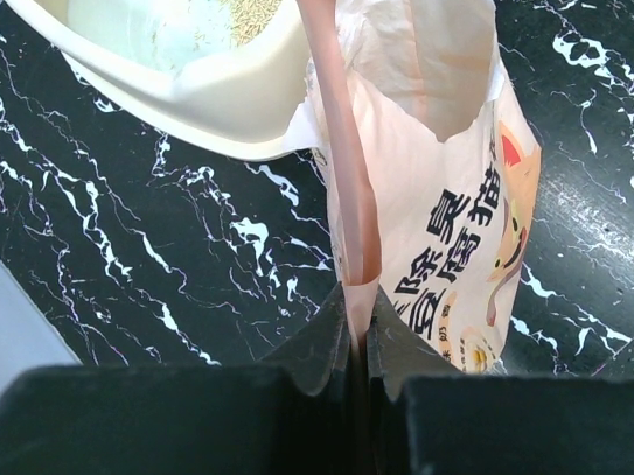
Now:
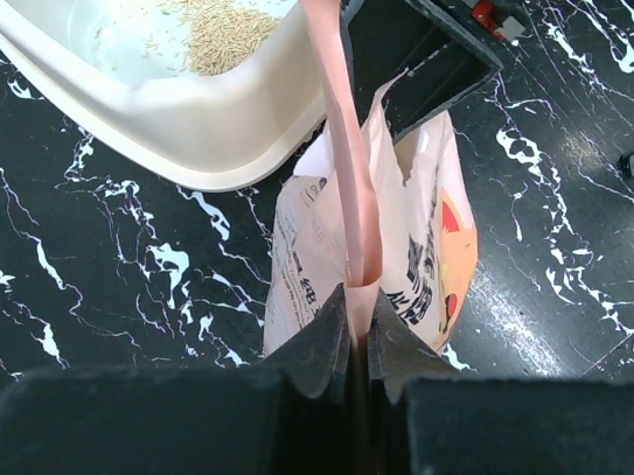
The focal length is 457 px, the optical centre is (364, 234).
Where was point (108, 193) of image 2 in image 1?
[189, 181]
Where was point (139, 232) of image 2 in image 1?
[221, 212]
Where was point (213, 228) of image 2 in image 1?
[283, 196]
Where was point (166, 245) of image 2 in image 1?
[245, 219]
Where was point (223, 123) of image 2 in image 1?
[260, 90]
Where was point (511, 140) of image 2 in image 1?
[571, 45]
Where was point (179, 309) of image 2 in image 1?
[267, 276]
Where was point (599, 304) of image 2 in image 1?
out of view
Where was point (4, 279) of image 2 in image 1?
[124, 271]
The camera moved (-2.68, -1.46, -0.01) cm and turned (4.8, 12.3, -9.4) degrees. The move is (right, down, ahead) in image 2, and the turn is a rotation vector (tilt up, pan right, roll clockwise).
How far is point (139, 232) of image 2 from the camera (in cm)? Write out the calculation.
Match in image 1: (221, 212)
Lens distortion: small
Corrected for the turn = (221, 212) rotated by (-4.8, -12.3, 9.4) degrees = (108, 216)
Shift in x = 108 - 139 = -31 px
Pixels from centre = 108 - 364 = -256 px
Depth = (focal length * move right - pixels from centre * move ahead) / shift = (457 * (-2.68) - (-256) * (-0.01)) / (-31) = (-1224.76 - 2.56) / (-31) = -1227.32 / (-31) = 39.6 cm
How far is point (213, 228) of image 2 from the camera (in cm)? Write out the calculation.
Match in image 1: (283, 196)
Lens distortion: small
Corrected for the turn = (283, 196) rotated by (-4.8, -12.3, 9.4) degrees = (182, 211)
Shift in x = 182 - 213 = -31 px
Pixels from centre = 182 - 364 = -182 px
Depth = (focal length * move right - pixels from centre * move ahead) / shift = (457 * (-2.68) - (-182) * (-0.01)) / (-31) = (-1224.76 - 1.82) / (-31) = -1226.58 / (-31) = 39.6 cm
